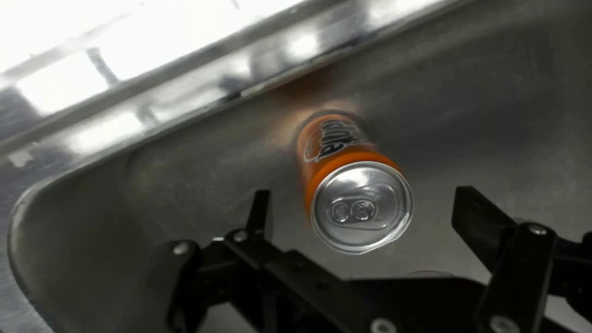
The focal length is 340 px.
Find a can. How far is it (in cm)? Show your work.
Pixel: (358, 197)
Edge pixels: (305, 203), (391, 160)
Size in the image = sqrt((391 - 305)^2 + (203 - 160)^2) = 96 px
True size ≈ 4.8 cm
Depth = focal length * true size / size in the image = 340 * 4.8 / 96 = 17.0 cm
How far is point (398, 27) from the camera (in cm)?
12.9
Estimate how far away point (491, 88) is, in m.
0.26
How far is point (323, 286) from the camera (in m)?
0.08
